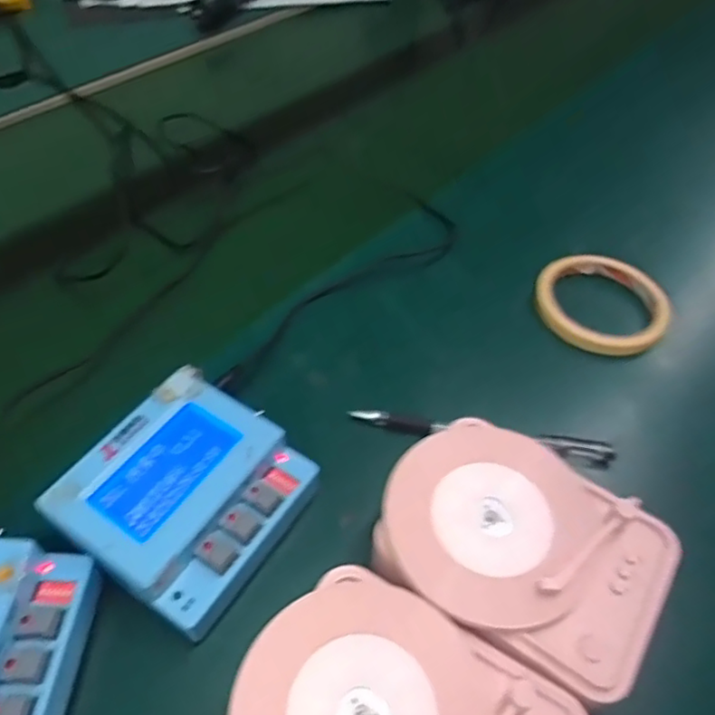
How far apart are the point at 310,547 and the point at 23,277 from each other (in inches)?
12.73

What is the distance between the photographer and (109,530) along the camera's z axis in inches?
11.27

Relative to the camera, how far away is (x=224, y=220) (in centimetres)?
51.2

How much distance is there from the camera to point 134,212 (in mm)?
499

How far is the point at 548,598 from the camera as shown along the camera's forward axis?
26.9 centimetres

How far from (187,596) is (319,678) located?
0.254 ft

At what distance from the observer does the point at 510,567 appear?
278 mm

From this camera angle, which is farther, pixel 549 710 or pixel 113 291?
pixel 113 291

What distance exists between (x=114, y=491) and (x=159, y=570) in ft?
0.170

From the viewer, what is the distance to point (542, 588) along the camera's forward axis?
0.879 ft

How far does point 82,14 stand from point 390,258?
1.937ft

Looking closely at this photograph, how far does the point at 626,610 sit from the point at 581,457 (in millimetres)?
110

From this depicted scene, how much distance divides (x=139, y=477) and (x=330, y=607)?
117mm

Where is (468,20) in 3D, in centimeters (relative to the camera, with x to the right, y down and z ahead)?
(16.9, -51.3, 92.0)

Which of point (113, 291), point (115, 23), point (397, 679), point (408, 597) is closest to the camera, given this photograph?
point (397, 679)

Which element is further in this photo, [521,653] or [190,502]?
[190,502]

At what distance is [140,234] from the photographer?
19.63 inches

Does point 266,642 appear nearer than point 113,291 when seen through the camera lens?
Yes

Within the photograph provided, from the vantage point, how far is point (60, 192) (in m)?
0.646

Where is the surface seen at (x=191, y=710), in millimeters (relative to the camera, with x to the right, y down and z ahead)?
(-83, 176, 301)

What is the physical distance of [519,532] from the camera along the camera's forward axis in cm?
29.0

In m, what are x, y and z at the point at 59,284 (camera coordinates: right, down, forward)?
(-0.238, -0.058, 0.483)

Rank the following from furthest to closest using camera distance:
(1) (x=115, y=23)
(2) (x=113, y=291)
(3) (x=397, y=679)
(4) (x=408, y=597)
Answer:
(1) (x=115, y=23)
(2) (x=113, y=291)
(4) (x=408, y=597)
(3) (x=397, y=679)
